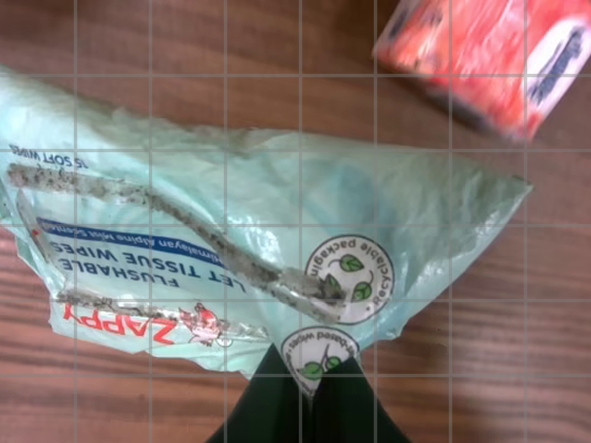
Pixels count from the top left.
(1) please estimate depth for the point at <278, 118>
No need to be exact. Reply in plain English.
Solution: Looks like 7in.
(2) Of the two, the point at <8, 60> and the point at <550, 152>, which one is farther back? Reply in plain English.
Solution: The point at <550, 152> is further away.
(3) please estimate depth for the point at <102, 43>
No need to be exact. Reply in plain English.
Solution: The depth is 6in.
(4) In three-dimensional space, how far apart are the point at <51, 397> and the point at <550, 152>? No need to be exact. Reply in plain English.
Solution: Best guess: 11in.
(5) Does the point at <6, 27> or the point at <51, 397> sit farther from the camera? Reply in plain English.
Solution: The more distant is the point at <51, 397>.
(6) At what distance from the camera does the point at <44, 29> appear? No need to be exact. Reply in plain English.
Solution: I'd estimate 6in.
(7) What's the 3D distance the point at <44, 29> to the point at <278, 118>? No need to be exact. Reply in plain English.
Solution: Around 4in, point to point.
